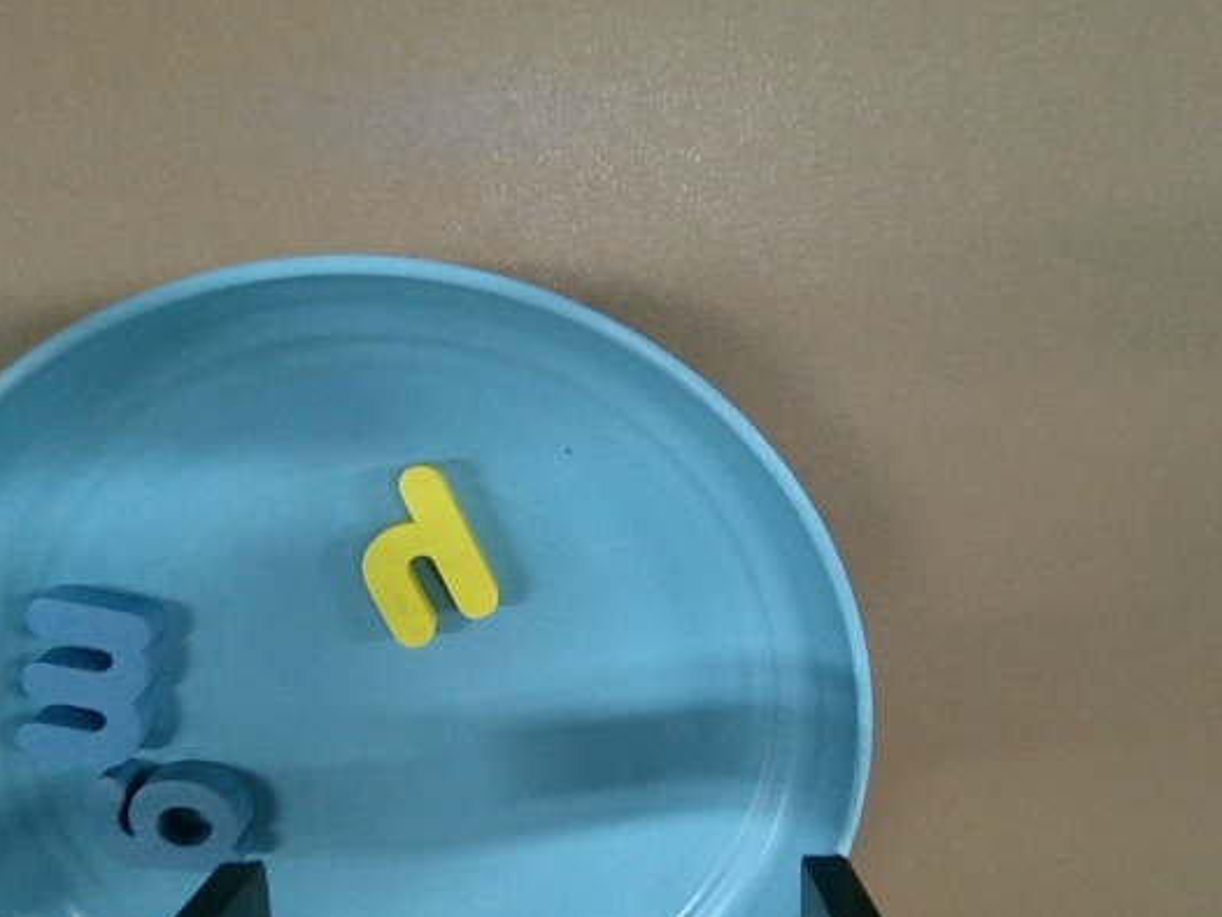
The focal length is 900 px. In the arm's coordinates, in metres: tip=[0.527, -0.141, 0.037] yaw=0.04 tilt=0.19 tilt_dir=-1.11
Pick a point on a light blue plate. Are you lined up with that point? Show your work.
Light blue plate: pixel (636, 680)
Going straight down, the gripper lands at: (532, 757)
Error right in the picture ≈ 0.024 m
Error up in the picture ≈ 0.017 m
Picture right, in the arm's axes = (cos(yaw), sin(yaw)) = (cos(0.04), sin(0.04)) = (0.999, 0.040)
Picture up, in the arm's axes = (-sin(yaw), cos(yaw)) = (-0.040, 0.999)
Move = error right · picture right + error up · picture up = 0.024 · (0.999, 0.040) + 0.017 · (-0.040, 0.999) = (0.023, 0.018) m
New position = tip + move = (0.527, -0.141) + (0.023, 0.018) = (0.550, -0.123) m
Distance to move = √(0.023² + 0.018²) = 0.029 m
Lined up (within 0.02 m)? 0.029 ≥ 0.02, so no
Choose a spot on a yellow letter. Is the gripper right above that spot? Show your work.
Yellow letter: pixel (429, 555)
Going straight down, the gripper lands at: (532, 757)
Error right in the picture ≈ -0.019 m
Error up in the picture ≈ 0.050 m
Picture right, in the arm's axes = (cos(yaw), sin(yaw)) = (cos(0.04), sin(0.04)) = (0.999, 0.040)
Picture up, in the arm's axes = (-sin(yaw), cos(yaw)) = (-0.040, 0.999)
Move = error right · picture right + error up · picture up = -0.019 · (0.999, 0.040) + 0.050 · (-0.040, 0.999) = (-0.021, 0.049) m
New position = tip + move = (0.527, -0.141) + (-0.021, 0.049) = (0.506, -0.092) m
Distance to move = √((-0.021)² + 0.049²) = 0.053 m
Lined up (within 0.02 m)? 0.053 ≥ 0.02, so no
